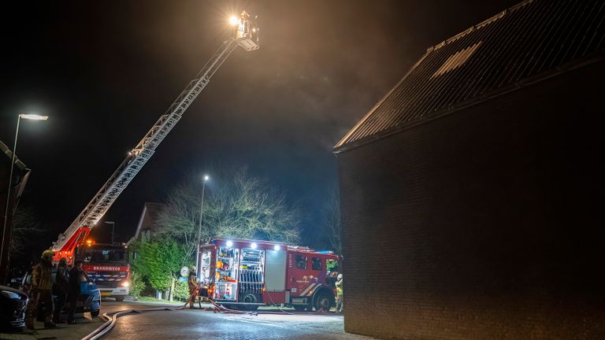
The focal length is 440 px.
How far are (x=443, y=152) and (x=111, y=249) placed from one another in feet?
64.4

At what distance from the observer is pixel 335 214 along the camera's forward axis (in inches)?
1641

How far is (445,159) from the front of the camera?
33.1ft

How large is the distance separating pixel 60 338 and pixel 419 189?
8.76 metres

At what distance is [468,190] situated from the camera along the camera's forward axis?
947 centimetres

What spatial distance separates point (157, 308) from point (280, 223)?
15.6 metres

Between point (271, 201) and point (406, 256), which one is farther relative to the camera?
point (271, 201)

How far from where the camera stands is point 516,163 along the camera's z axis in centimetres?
860

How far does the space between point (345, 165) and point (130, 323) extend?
763cm

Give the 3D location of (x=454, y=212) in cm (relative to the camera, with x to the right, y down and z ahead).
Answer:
(334, 94, 964)

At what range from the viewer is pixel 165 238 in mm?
31156

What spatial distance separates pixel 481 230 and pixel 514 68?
3.52 metres

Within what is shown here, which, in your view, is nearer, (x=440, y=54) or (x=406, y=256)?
(x=406, y=256)

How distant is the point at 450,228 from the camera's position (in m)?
9.66

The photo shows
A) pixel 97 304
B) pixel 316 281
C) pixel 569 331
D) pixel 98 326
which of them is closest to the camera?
pixel 569 331

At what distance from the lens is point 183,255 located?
30.0 metres

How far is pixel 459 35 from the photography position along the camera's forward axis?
14.5 meters

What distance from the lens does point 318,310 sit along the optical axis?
2114cm

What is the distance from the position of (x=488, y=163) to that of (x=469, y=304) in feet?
9.64

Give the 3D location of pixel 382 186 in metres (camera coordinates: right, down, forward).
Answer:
(2.10, 0.42, 11.56)

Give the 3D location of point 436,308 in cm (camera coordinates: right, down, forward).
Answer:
(293, 303, 958)

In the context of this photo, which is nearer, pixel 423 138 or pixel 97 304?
pixel 423 138

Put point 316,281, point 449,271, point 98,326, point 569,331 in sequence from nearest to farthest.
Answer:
point 569,331 → point 449,271 → point 98,326 → point 316,281
